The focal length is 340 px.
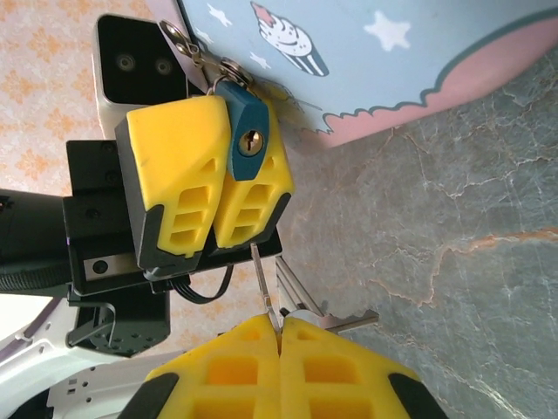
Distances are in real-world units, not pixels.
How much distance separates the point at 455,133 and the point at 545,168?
5.5 cm

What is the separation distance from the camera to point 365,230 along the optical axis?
1.020ft

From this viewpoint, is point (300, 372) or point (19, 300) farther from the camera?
point (19, 300)

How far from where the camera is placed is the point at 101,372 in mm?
413

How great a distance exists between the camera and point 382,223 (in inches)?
10.94

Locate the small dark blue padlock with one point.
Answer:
(245, 144)

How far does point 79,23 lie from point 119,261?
0.660 m

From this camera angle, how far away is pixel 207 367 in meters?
0.068

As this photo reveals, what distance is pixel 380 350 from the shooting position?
308 millimetres

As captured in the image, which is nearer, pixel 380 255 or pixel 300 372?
pixel 300 372

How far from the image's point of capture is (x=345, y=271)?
369 millimetres

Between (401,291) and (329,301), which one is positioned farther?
(329,301)

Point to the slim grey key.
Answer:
(261, 278)

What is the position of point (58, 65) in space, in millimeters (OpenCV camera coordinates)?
(-421, -264, 635)

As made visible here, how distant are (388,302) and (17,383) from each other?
1.045 feet

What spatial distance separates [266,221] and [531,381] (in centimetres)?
14.3

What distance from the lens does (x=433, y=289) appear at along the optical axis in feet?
0.723

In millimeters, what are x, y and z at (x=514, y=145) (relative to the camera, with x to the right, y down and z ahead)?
(104, -27, 151)

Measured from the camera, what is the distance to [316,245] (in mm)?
470
